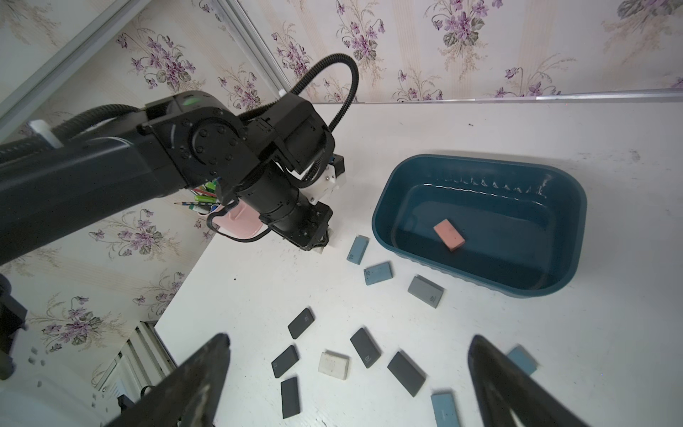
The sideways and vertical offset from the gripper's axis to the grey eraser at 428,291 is 12.1 cm right and 16.4 cm down.
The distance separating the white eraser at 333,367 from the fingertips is 31.0 cm.
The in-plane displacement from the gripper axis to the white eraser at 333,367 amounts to 1.8 cm left and 26.5 cm down.
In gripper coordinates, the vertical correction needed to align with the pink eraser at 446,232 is 10.4 cm down.
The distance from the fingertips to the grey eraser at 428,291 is 28.7 cm.
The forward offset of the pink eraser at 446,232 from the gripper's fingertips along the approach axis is 26.0 cm.
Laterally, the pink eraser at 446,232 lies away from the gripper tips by 15.8 cm right.
